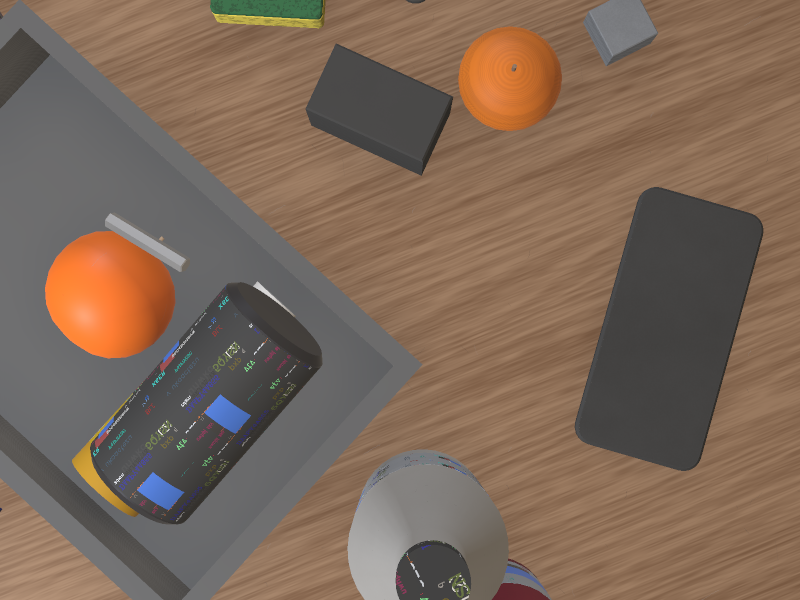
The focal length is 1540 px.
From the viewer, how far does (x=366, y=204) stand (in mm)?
920

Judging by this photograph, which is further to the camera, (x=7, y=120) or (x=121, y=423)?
(x=7, y=120)

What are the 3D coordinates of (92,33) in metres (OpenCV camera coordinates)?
(-0.185, -0.160, 0.925)

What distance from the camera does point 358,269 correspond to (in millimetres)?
919

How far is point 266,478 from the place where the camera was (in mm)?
910

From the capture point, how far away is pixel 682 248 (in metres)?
0.911

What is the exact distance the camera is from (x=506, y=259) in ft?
3.015

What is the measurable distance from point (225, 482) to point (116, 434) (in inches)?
4.70

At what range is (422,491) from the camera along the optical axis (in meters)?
0.707

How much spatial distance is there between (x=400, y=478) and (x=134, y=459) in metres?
0.156

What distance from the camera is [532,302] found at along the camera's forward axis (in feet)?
3.011

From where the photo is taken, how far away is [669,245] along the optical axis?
91.1 cm

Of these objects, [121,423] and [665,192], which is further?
[665,192]

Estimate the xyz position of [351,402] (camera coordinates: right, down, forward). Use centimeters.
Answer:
(-2.9, 6.1, 91.2)

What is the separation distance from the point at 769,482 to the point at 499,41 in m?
0.304

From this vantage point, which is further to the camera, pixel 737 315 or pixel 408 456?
pixel 737 315

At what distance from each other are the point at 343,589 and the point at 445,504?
0.765ft
